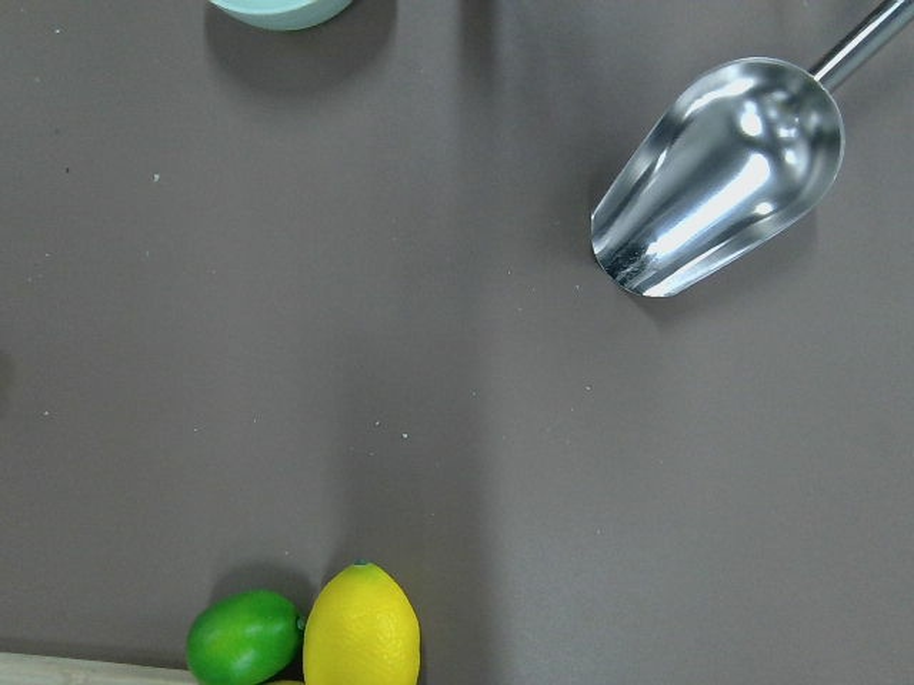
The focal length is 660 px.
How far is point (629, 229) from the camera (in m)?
0.396
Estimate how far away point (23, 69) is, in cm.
47.6
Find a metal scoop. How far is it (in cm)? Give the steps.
Position in the image: (740, 157)
Edges: (701, 77), (821, 197)
Size in pixels = sqrt((821 - 701)^2 + (197 - 77)^2) = 170 px
Real size ≈ 9.6 cm
Depth = focal length * real size / size in pixels = 660 * 9.6 / 170 = 37.3 cm
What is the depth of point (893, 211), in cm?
39.6
